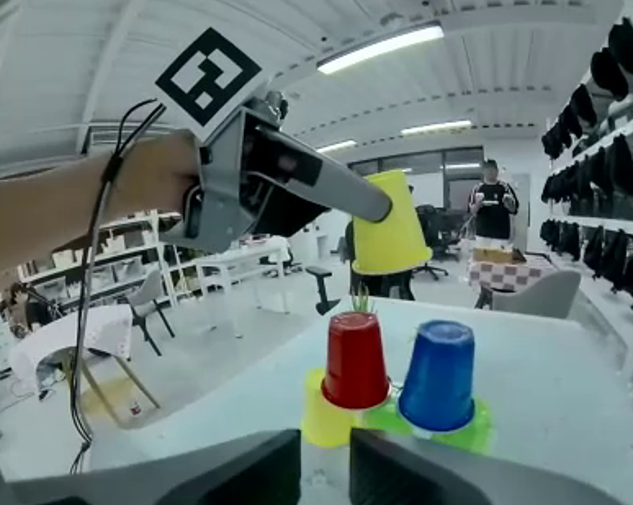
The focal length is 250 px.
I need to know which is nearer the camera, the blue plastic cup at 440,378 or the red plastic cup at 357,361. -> the blue plastic cup
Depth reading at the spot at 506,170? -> 4.41 metres
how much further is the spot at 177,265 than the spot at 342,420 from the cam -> 3.56 metres
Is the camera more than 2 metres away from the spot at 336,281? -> yes
